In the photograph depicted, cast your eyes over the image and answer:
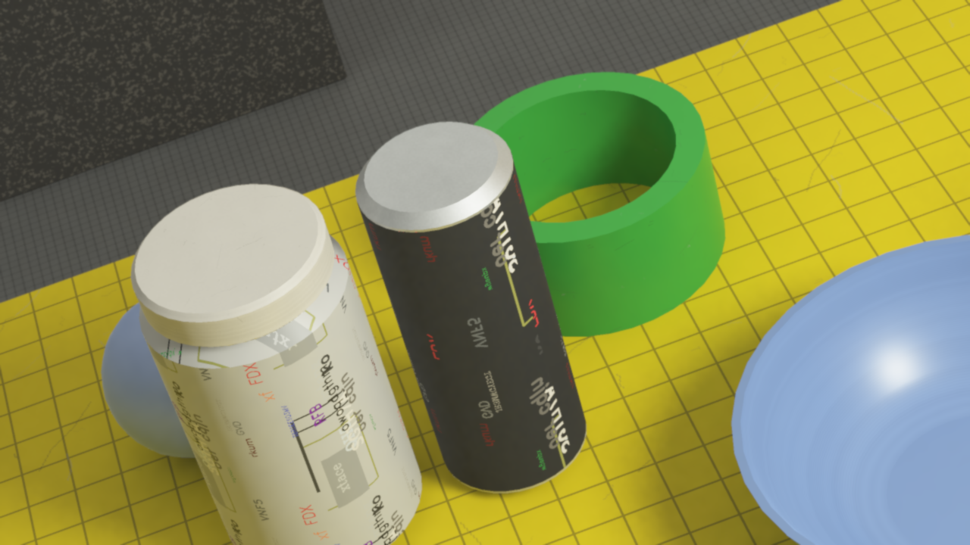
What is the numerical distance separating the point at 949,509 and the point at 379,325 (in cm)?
24.5

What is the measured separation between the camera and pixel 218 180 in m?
2.24

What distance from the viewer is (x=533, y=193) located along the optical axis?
1025mm

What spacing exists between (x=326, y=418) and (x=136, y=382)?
102mm

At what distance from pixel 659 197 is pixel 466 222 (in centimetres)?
13.3

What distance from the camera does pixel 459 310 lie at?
85.6 centimetres

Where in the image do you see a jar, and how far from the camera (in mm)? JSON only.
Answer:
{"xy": [275, 371], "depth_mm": 838}

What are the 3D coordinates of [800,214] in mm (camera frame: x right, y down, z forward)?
(121, -22, 994)

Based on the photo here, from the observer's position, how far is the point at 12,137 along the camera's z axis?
224.4 cm

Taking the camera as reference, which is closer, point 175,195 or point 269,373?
point 269,373

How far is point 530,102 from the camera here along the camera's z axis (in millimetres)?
1004

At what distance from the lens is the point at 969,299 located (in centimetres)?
90.1

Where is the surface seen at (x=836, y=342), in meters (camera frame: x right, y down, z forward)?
(0.121, 0.024, 0.897)

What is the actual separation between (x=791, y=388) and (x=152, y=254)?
8.69 inches

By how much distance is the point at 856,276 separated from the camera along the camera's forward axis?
0.90 meters

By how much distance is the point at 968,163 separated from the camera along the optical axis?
3.264ft

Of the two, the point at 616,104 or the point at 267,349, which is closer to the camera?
the point at 267,349

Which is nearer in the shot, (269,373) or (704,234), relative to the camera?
(269,373)
